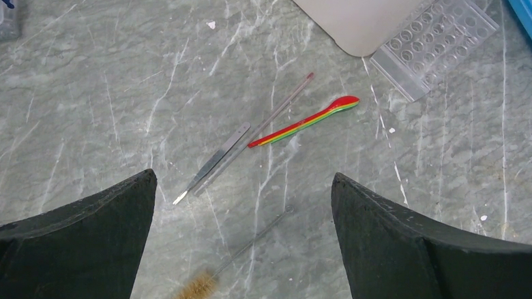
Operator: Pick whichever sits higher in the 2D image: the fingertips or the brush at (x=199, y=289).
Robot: the fingertips
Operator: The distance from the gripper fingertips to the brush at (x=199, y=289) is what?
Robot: 21.6 centimetres
